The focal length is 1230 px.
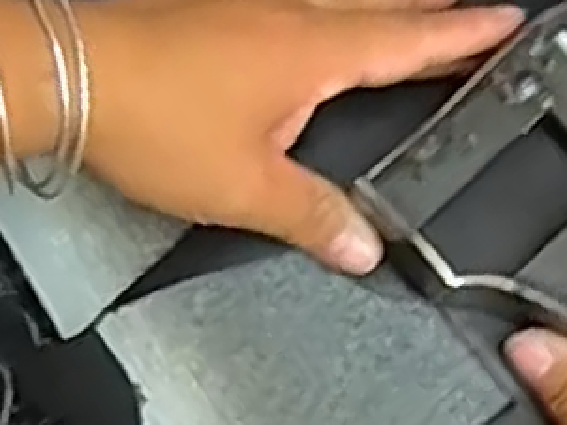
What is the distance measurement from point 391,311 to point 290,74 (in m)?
0.090

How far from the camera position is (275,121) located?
37.3cm

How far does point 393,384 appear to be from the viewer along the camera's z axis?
0.399 meters

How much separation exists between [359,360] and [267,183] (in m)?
0.070

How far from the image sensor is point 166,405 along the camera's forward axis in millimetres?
390

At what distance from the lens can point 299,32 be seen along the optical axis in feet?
1.232

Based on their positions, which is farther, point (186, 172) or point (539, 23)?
point (539, 23)

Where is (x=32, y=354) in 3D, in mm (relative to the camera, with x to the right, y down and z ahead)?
(-81, 46, 398)

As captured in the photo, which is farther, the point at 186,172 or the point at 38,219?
the point at 38,219

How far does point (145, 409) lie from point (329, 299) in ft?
0.231

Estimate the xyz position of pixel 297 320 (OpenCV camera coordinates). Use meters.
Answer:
(0.005, 0.036, 0.404)

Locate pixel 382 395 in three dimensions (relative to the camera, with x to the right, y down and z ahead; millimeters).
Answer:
(32, 60, 398)

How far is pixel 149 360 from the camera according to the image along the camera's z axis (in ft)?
1.293

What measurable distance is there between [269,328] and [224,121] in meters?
0.076

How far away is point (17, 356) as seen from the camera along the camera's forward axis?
1.308 feet

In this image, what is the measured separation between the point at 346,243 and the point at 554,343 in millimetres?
74

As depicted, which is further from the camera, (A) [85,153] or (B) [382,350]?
(B) [382,350]

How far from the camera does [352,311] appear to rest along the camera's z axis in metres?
0.407

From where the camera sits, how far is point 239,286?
404mm

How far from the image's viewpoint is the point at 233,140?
36.6 cm
